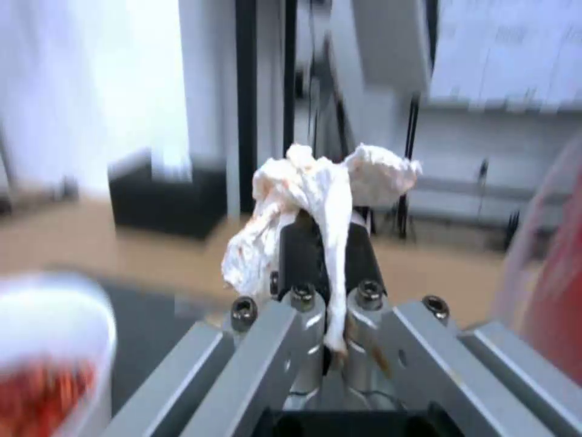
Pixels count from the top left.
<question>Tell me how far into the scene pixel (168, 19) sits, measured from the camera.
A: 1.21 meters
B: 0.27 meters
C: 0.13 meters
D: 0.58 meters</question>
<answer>D</answer>
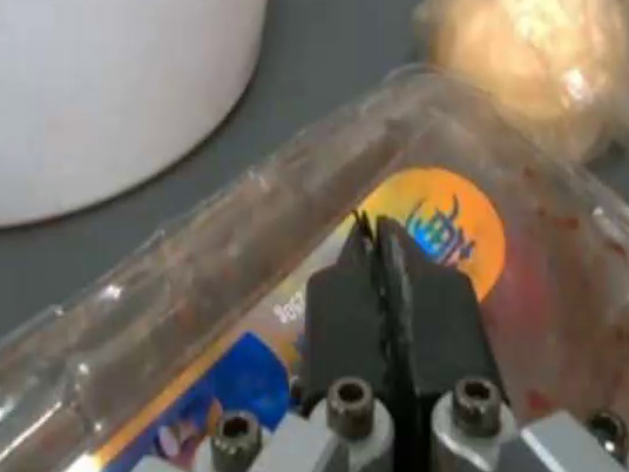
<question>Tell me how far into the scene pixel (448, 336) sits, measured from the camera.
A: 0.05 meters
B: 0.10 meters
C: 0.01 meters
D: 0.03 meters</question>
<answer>B</answer>
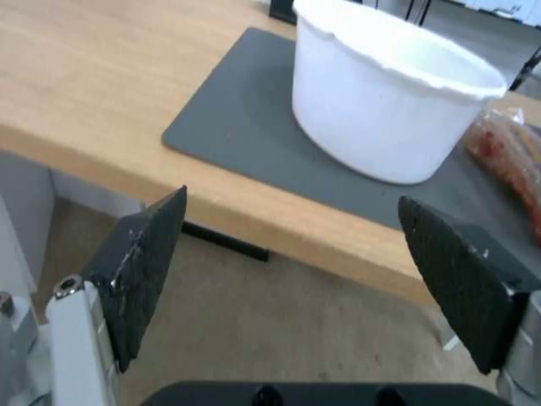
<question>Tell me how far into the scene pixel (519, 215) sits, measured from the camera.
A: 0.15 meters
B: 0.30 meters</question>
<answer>B</answer>
